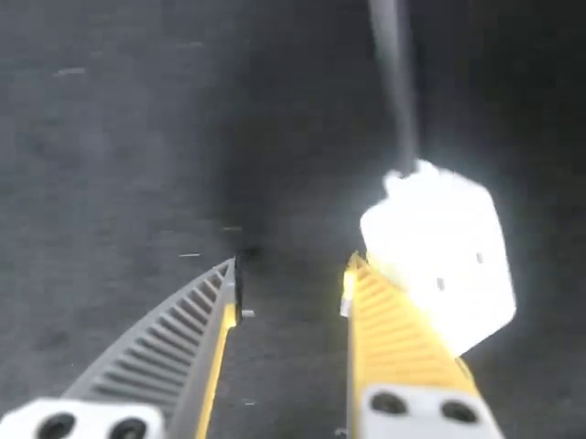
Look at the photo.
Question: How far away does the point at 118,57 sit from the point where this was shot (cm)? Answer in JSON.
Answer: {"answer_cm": 10.2}

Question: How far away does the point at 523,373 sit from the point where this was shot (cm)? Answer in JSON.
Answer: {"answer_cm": 16.1}

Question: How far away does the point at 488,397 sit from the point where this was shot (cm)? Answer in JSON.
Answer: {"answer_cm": 16.7}

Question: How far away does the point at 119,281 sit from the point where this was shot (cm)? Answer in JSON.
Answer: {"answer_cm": 13.6}

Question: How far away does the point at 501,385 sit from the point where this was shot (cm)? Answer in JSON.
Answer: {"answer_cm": 16.4}

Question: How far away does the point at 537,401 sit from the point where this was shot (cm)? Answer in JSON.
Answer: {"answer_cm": 17.0}

